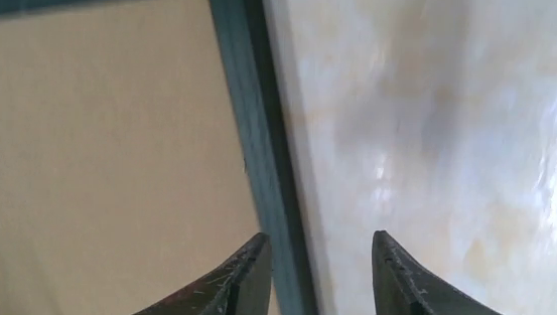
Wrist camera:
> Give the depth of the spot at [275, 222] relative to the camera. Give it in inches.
Approximately 8.3 inches.
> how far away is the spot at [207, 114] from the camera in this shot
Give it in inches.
Roughly 8.1 inches from the viewpoint.
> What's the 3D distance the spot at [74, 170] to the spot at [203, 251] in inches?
About 3.4 inches, straight-line.
